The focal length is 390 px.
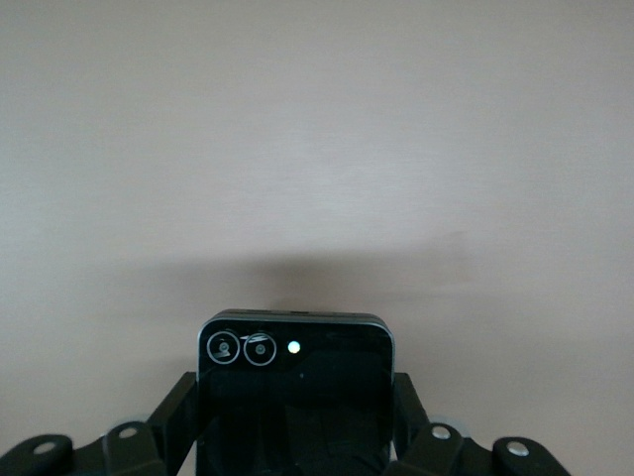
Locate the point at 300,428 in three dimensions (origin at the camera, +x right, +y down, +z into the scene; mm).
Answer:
(-7, 65, 133)

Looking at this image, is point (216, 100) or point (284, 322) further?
point (216, 100)

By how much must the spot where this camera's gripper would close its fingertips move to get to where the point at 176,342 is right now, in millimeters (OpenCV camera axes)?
(-72, -5, 56)

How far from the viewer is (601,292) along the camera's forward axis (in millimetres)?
218

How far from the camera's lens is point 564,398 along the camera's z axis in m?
0.221

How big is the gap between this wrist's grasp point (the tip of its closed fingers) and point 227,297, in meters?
0.076

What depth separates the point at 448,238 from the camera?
21.8 cm

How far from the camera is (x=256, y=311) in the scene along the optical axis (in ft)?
0.475

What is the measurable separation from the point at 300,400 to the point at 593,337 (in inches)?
7.31

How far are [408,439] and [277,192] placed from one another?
14.2cm

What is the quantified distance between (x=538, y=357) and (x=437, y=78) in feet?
0.555

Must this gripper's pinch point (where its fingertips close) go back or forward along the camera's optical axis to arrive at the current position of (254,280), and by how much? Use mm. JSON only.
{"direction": "forward", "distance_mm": 55}

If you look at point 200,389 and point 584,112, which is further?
point 584,112

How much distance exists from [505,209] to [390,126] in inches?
3.17

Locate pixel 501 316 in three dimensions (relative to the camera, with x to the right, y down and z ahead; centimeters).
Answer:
(10.4, 4.3, 21.9)

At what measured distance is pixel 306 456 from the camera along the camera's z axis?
13.3cm

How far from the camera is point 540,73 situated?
213 mm

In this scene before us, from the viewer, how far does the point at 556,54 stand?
21.2 centimetres

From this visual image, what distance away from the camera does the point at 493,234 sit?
217 mm

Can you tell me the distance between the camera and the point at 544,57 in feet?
0.696

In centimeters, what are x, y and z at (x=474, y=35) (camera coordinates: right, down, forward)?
(8.6, -11.5, 21.2)

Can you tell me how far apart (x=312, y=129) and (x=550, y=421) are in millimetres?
217

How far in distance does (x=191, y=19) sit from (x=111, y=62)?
51mm

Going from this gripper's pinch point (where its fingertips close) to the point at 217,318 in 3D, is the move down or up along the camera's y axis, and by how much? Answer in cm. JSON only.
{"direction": "up", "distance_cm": 3.5}
